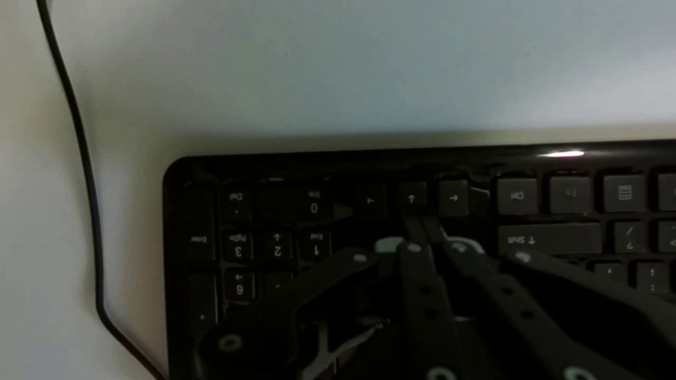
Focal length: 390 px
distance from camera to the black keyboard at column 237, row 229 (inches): 7.4
